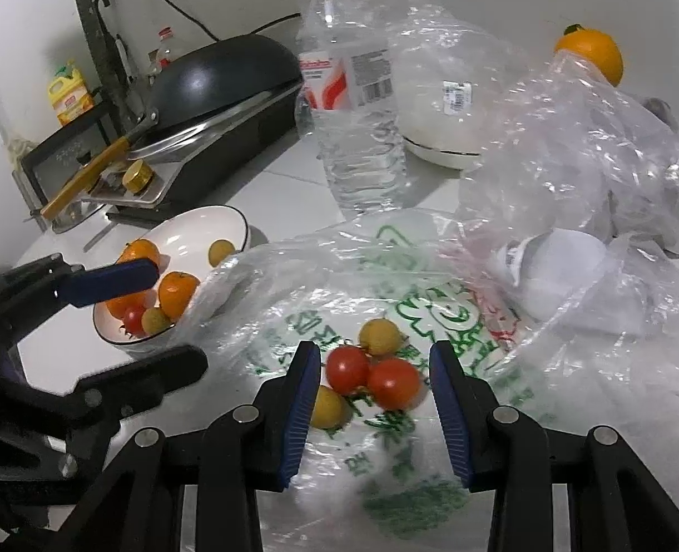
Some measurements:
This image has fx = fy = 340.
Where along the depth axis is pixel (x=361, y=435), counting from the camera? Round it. about 7 inches
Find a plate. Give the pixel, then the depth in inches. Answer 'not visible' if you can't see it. (x=196, y=228), 13 inches
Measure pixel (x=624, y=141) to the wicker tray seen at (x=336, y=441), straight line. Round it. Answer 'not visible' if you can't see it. not visible
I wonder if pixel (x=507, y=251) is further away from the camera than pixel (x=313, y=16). no
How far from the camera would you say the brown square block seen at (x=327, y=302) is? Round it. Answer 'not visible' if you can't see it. not visible
